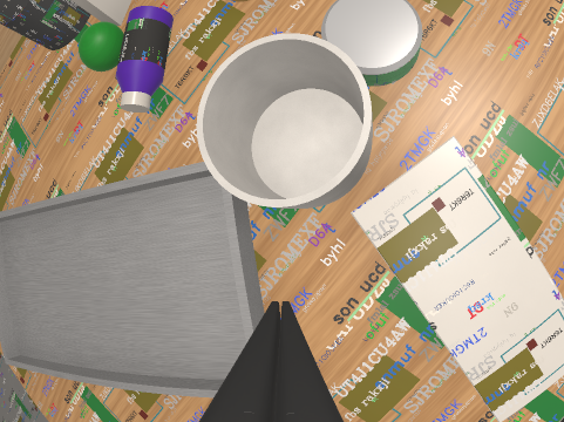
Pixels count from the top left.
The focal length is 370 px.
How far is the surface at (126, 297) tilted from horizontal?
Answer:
0°
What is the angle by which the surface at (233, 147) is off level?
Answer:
88°
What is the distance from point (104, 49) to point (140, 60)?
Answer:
6.0 centimeters
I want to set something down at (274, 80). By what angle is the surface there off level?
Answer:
88°
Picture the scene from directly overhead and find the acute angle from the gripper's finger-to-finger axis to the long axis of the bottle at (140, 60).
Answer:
87°
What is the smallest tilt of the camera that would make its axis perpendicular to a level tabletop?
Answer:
15°
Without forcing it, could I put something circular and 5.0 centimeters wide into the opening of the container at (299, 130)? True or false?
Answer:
True
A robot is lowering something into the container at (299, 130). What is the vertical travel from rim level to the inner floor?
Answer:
8.9 centimeters
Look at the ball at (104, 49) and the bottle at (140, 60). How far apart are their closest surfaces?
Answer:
0.8 centimeters
